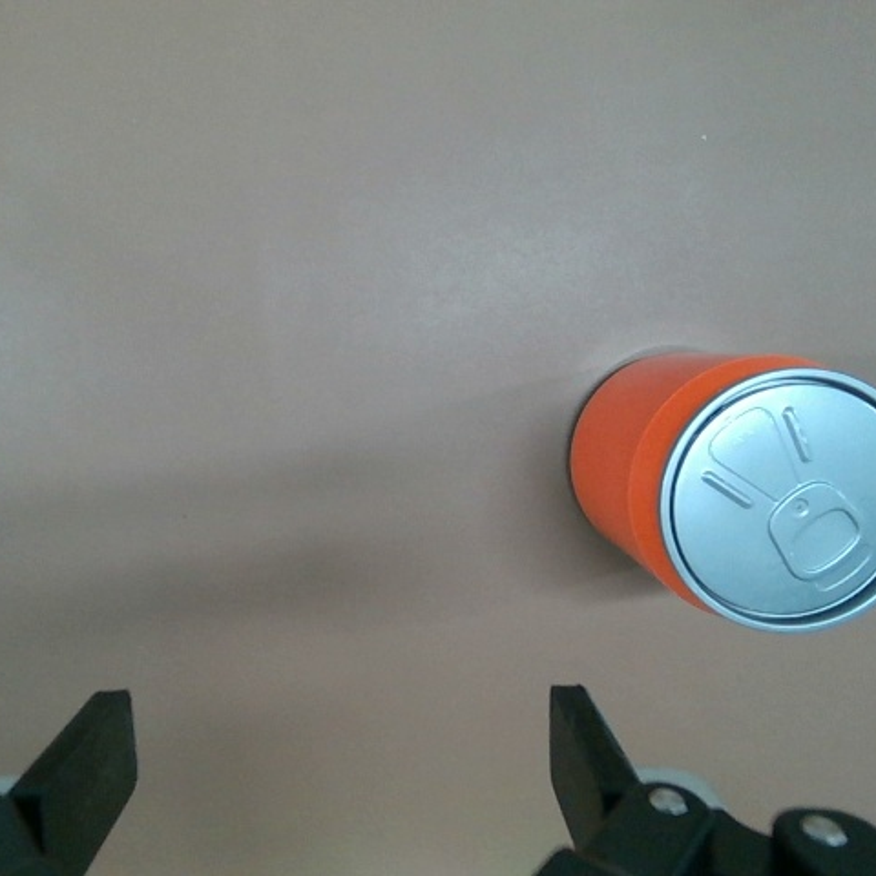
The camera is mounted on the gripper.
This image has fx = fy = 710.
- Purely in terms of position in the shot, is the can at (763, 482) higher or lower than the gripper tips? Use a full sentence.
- The can at (763, 482) is higher in the shot.
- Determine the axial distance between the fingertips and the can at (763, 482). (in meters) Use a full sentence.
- Along the gripper's pointing direction, the can at (763, 482) lies ahead of the fingertips by 0.265 m.
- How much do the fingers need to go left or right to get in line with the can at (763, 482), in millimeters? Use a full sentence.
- The sideways correction needed to align the end effector with the can at (763, 482) is 242 mm to the right.
